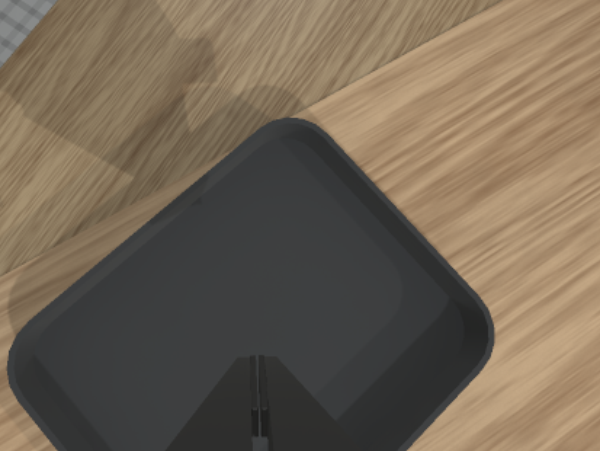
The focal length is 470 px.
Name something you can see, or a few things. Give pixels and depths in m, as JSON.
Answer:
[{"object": "tray", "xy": [247, 288], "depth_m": 0.221}]

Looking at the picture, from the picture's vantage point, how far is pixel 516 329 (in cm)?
24.5

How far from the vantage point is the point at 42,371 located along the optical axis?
0.653 feet

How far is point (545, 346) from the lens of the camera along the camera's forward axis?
24.6cm

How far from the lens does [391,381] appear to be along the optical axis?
0.227m

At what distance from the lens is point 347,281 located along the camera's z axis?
230 millimetres

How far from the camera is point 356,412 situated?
22.2 centimetres
